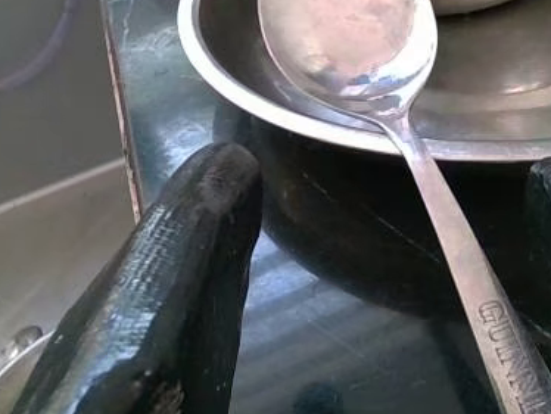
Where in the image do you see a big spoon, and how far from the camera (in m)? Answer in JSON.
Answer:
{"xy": [404, 118], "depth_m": 0.129}

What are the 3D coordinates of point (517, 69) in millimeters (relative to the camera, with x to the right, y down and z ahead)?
(72, -41, 169)

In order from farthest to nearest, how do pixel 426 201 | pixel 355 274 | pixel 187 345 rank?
pixel 355 274
pixel 426 201
pixel 187 345

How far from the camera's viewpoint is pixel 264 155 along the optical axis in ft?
0.548

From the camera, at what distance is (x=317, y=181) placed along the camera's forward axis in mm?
155

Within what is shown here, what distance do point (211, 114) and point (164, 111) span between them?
19 mm

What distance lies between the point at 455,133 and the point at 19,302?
0.434 meters

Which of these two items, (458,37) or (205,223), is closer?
(205,223)

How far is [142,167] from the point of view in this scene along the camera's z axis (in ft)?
0.597

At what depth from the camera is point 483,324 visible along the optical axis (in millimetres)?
95

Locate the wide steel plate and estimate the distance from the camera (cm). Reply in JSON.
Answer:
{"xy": [544, 96], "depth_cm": 15.9}

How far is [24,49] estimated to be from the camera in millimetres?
473

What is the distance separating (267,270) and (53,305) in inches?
15.50

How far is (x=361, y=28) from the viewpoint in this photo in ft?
0.457

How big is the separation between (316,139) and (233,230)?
5.5 centimetres

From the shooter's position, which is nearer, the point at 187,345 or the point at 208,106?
the point at 187,345

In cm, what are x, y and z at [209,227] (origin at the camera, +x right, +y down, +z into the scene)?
(-0.8, 0.2, 7.3)

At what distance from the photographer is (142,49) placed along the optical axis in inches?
9.40

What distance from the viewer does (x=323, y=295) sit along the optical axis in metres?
0.130
